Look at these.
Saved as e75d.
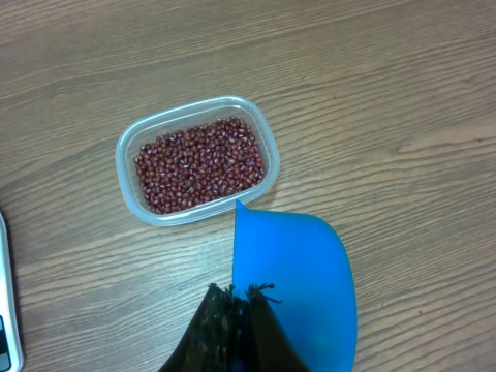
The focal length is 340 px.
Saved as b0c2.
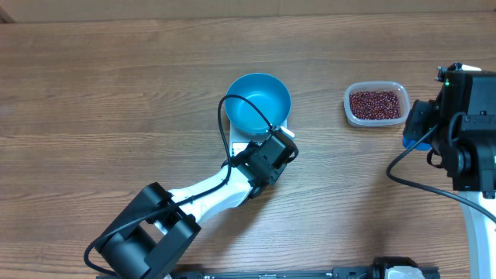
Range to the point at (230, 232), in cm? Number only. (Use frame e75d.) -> 39.3
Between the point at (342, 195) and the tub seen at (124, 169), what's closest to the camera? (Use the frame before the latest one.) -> tub seen at (124, 169)
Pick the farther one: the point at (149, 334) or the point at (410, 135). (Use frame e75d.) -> point at (410, 135)
